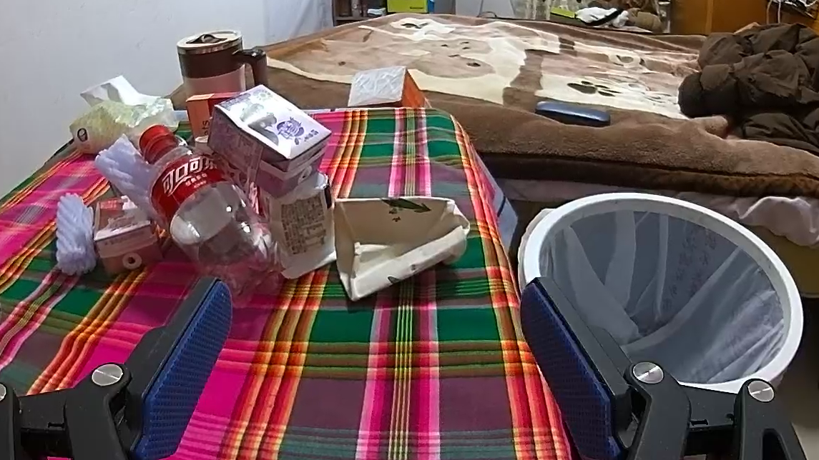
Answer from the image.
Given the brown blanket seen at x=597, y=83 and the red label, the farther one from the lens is the brown blanket.
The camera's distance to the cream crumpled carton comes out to 302 millimetres.
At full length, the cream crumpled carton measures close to 91 millimetres.
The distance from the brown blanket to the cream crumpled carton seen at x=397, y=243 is 907 millimetres.
